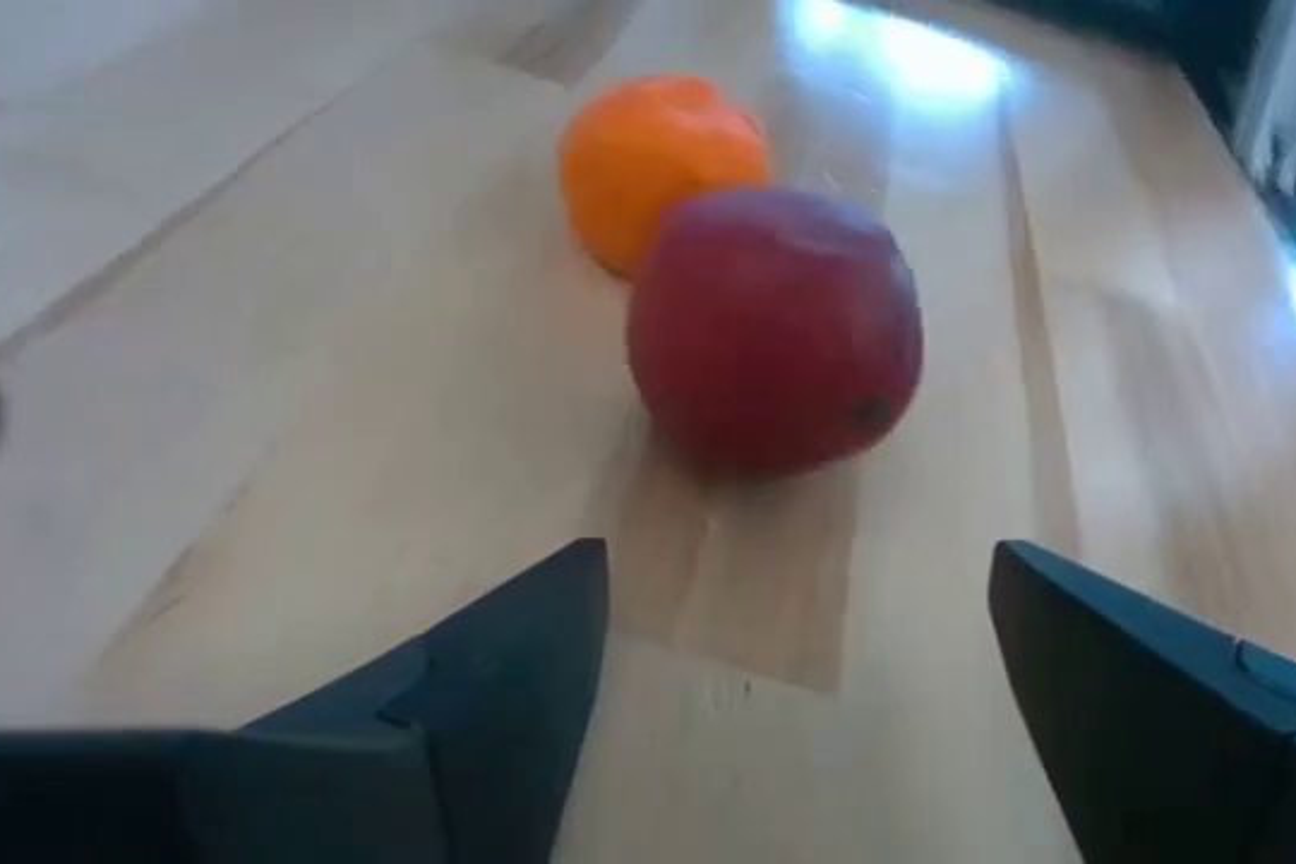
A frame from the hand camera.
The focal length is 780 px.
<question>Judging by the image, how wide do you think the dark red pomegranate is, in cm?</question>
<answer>4.5 centimeters.</answer>
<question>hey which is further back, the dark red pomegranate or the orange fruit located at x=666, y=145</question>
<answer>The orange fruit.</answer>
